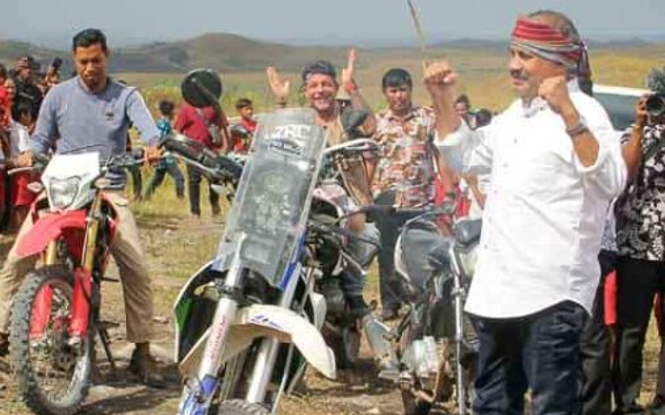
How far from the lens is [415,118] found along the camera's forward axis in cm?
1058

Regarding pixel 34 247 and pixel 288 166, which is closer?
pixel 288 166

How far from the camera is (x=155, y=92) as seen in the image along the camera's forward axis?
3747 centimetres

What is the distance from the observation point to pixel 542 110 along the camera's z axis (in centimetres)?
565

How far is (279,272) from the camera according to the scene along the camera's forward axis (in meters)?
5.36

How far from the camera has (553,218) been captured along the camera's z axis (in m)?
5.51

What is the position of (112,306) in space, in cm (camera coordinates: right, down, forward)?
(-188, 85, 1135)

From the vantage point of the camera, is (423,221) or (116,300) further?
(116,300)

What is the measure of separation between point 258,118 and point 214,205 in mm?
16018

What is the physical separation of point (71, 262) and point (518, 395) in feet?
10.4

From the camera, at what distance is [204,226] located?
1955cm

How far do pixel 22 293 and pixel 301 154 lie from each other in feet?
8.53

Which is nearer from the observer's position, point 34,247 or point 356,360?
point 34,247

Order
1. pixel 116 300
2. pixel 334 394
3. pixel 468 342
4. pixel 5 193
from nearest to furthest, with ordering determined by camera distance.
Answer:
pixel 468 342 → pixel 334 394 → pixel 116 300 → pixel 5 193

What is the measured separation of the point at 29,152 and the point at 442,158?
2.85m

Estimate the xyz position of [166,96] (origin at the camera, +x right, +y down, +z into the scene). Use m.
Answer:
(-4.16, -2.78, 33.53)

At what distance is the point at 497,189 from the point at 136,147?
2.93 metres

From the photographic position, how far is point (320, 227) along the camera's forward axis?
5672mm

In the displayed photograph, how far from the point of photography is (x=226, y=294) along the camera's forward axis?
5166mm

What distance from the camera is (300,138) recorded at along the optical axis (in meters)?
5.47

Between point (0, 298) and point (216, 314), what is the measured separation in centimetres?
334

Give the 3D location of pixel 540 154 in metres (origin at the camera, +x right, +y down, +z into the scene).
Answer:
(0.84, -0.21, 5.55)

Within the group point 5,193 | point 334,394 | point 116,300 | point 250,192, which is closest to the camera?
point 250,192
